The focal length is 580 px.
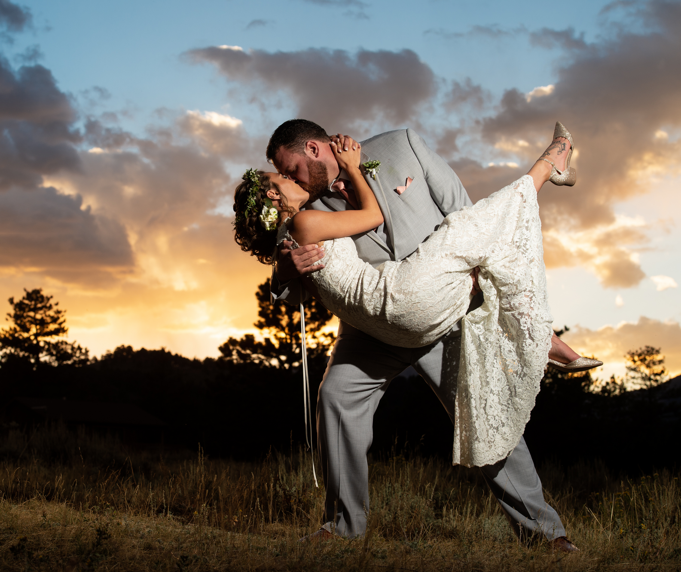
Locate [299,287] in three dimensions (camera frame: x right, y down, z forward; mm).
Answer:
(-252, 12, 3580)

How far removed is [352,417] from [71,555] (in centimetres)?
161

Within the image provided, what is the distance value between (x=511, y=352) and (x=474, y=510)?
3.14 metres

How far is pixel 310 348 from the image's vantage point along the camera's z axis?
3356cm

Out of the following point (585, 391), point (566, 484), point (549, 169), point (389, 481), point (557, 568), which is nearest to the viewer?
point (557, 568)

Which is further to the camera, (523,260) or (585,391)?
(585,391)

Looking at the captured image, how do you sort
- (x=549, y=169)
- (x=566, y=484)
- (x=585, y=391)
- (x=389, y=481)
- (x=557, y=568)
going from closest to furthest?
(x=557, y=568) → (x=549, y=169) → (x=389, y=481) → (x=566, y=484) → (x=585, y=391)

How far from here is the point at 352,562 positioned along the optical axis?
271 cm

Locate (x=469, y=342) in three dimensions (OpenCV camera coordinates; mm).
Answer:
(726, 321, 3266)

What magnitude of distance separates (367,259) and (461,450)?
122cm

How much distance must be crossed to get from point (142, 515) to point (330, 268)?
2.92 m

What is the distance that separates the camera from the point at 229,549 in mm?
2967

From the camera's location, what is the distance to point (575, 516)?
225 inches

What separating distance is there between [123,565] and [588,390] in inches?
1046

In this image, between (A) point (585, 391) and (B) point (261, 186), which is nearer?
(B) point (261, 186)

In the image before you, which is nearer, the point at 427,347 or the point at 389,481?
the point at 427,347

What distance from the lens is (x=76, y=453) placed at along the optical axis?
1116cm

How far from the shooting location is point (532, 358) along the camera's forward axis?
3135 millimetres

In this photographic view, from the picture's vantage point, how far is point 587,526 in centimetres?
469

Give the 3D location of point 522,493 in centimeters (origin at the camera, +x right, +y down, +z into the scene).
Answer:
(102, 117, 325)

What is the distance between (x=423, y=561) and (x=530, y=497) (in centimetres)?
79

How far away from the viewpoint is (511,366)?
3.21 m

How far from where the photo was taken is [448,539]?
14.4 ft
